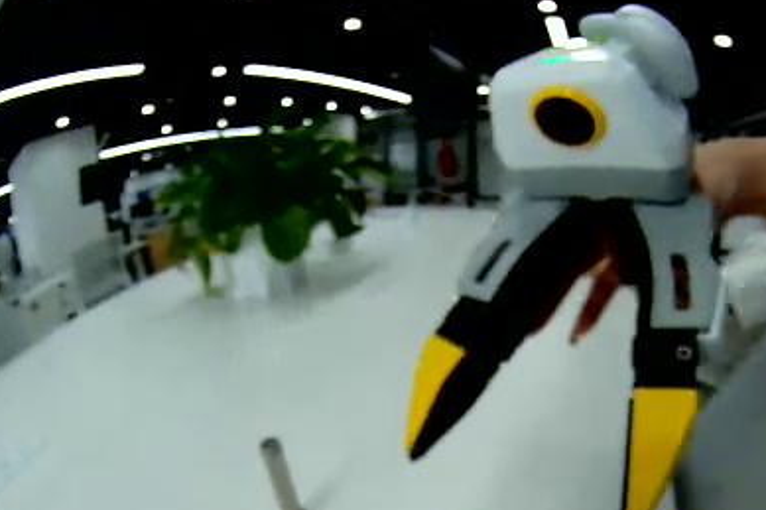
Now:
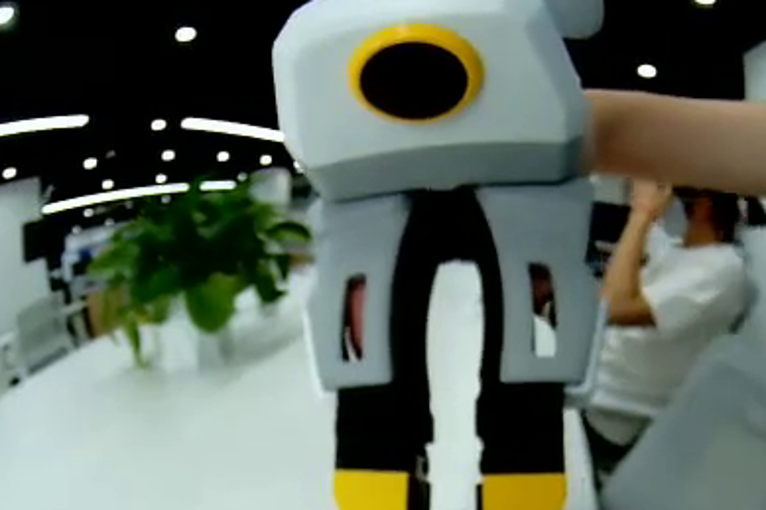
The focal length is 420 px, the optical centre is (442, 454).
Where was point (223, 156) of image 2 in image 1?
[287, 102]
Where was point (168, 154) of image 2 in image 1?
[229, 100]
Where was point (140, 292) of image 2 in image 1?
[212, 223]
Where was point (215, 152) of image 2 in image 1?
[279, 98]
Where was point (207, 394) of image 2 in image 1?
[280, 321]
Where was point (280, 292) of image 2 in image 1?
[356, 227]
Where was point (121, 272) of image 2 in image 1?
[190, 205]
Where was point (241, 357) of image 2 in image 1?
[315, 287]
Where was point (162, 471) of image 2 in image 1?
[234, 390]
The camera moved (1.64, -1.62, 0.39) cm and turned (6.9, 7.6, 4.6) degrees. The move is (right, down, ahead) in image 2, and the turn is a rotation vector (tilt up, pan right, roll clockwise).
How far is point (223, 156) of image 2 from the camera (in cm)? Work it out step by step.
In image 1: (287, 102)
Lens distortion: too large to triangulate
Depth ≈ 396.2 cm
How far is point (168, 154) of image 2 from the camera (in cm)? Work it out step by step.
In image 1: (229, 100)
Lens distortion: too large to triangulate
Depth ≈ 347.8 cm
